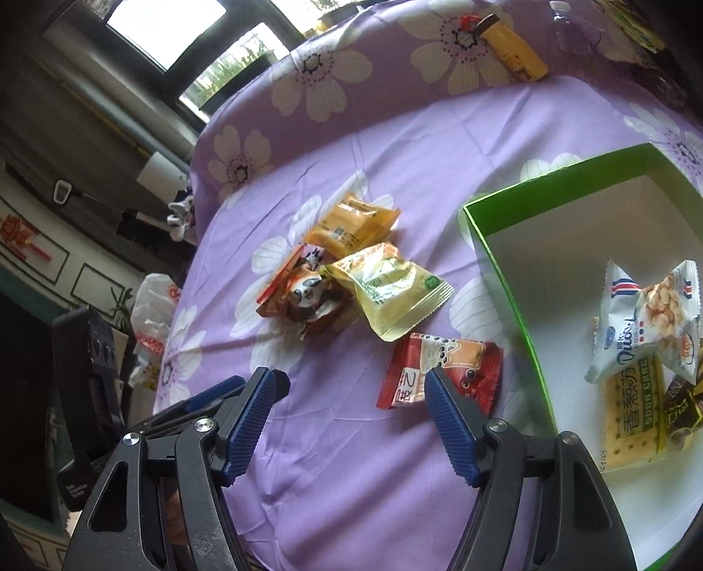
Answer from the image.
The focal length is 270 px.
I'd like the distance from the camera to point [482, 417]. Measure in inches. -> 3.1 inches
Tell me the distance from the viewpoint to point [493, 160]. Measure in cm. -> 22.6 centimeters
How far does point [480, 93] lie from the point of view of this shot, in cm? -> 30.1 centimeters
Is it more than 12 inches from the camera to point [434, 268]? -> No
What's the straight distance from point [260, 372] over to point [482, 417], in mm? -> 88 millimeters
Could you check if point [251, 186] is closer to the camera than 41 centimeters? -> No
